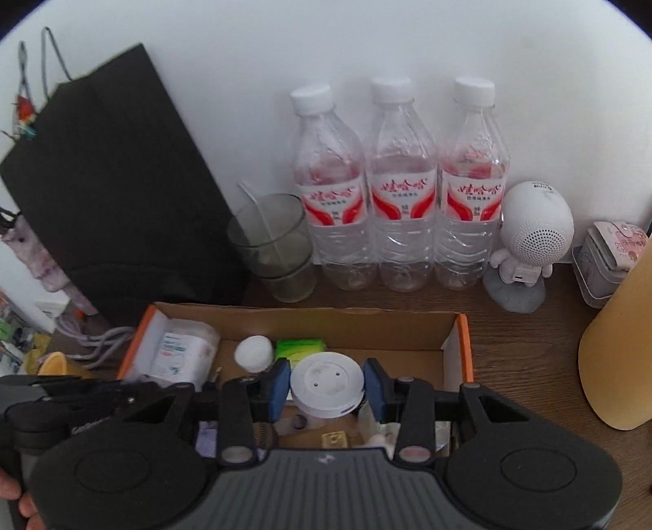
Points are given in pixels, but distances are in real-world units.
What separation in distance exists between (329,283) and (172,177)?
8.66 inches

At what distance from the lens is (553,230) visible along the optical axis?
0.698 feet

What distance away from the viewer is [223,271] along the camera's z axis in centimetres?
34.1

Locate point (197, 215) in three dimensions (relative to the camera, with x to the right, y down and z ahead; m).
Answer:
(-0.137, -0.083, 0.290)

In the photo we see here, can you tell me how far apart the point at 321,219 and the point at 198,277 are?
0.465ft

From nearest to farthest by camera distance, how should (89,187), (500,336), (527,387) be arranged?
(89,187) → (527,387) → (500,336)

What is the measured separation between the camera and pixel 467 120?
0.191 meters

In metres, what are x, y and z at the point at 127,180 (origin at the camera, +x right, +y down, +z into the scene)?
(-0.163, -0.092, 0.194)

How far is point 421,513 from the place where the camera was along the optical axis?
40 millimetres

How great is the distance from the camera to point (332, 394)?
0.416ft

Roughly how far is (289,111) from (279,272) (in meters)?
0.165

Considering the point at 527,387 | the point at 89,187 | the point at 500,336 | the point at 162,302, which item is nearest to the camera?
the point at 89,187

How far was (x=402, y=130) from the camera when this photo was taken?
0.686 ft

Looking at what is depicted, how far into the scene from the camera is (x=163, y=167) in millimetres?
234

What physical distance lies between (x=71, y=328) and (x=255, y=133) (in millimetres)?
450

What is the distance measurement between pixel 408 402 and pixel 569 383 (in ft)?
0.917

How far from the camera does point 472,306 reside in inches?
12.32

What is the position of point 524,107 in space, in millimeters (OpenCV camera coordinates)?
(176, -168, 190)

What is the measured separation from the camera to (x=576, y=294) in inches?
11.24

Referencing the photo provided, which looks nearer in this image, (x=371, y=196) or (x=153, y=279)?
(x=371, y=196)

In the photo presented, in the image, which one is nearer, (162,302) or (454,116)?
(454,116)

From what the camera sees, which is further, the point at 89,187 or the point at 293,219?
the point at 293,219

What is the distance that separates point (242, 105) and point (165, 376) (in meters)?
0.287
